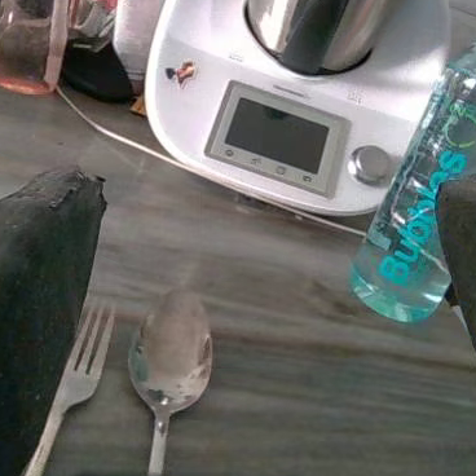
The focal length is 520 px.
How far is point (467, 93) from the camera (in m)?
0.329
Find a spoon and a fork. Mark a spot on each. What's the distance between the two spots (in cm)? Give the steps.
Spoon: pixel (171, 352), depth ≈ 25.6 cm
Fork: pixel (82, 373), depth ≈ 23.5 cm
Offset in the image plane ≈ 3.8 cm
Depth offset = 25.6 - 23.5 = 2.1 cm
Distance = √(offset in the image plane² + depth offset²) = √(3.8² + 2.1²) = 4.3 cm
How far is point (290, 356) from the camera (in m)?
0.301
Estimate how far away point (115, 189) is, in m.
0.429
